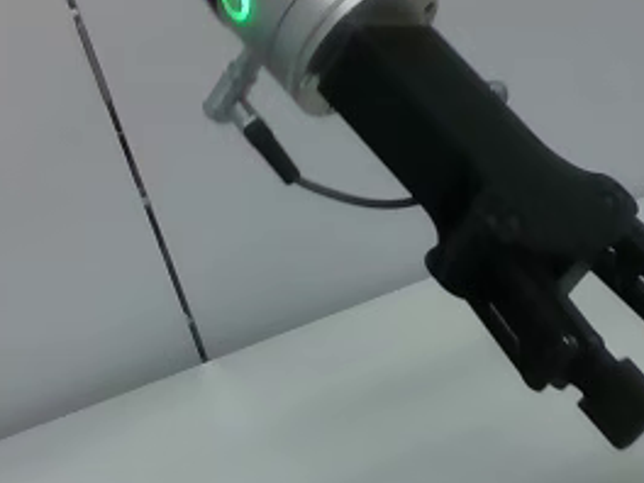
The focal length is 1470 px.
What's the distance to the point at (x=533, y=218) from the camera position in millimeters? -> Approx. 428 millimeters
From this vantage point, how far off is the point at (x=603, y=42) in millimeters? -> Approx. 937 millimeters
How far away from the viewer does the point at (x=342, y=384) sit in millimeters? -> Approx. 798 millimeters
The point at (x=276, y=401) is how far from the camera in millimeters? -> Approx. 803 millimeters
the camera and the point at (x=28, y=228) more than 700 millimeters apart? -> Yes
does the point at (x=476, y=30) exceed 2000 millimeters in distance from the camera -> No
The point at (x=206, y=257) from the point at (x=533, y=218), distance in millimeters? -> Approx. 487 millimeters
Let me know the depth of the point at (x=206, y=257). (Unit: millimeters) -> Approx. 897 millimeters
